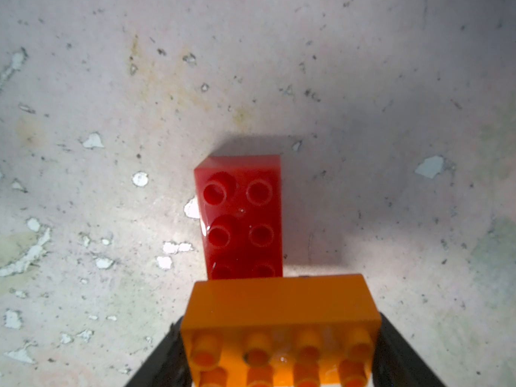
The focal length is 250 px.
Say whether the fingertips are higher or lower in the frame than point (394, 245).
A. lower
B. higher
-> A
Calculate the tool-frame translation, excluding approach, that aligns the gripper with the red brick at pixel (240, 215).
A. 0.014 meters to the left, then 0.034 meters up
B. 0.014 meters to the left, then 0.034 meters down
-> A
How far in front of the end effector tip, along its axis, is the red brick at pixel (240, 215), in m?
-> 0.017 meters.
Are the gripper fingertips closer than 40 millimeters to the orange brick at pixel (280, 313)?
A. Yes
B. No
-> A
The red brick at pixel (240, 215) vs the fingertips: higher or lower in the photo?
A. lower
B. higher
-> B
